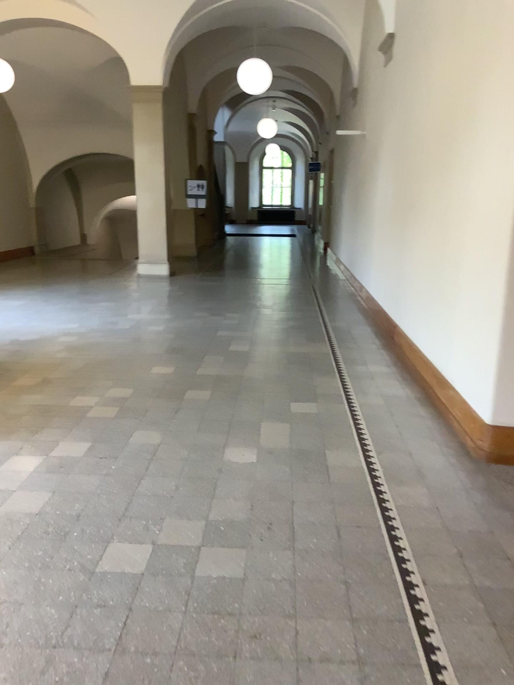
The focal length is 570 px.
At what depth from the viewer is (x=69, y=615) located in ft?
6.63

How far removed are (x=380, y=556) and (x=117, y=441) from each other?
1.74 meters

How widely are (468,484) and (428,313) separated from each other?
6.88 ft

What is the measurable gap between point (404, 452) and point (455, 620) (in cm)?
140

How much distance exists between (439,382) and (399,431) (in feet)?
2.58

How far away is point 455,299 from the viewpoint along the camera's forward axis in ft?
13.4

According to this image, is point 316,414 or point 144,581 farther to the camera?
point 316,414

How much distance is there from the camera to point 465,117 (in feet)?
13.4

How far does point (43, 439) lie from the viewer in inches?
136

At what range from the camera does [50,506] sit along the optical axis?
272 centimetres

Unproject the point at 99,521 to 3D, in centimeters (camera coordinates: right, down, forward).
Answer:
(-71, 85, 259)

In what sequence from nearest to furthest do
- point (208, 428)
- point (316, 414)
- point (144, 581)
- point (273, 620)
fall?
point (273, 620) < point (144, 581) < point (208, 428) < point (316, 414)

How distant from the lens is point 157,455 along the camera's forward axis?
129 inches

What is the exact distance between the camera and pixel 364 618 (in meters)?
2.03

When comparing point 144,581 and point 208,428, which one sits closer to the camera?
point 144,581

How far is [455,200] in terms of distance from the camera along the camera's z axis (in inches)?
167

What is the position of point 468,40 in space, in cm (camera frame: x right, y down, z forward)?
(152, -210, 407)

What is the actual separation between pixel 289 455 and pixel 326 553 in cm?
96

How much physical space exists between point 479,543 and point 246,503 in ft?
3.50

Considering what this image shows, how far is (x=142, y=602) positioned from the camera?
209 centimetres

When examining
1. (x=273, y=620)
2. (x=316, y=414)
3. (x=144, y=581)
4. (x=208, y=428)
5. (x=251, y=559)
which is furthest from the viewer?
(x=316, y=414)

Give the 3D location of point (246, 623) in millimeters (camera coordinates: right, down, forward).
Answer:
(-34, 1015, 2006)
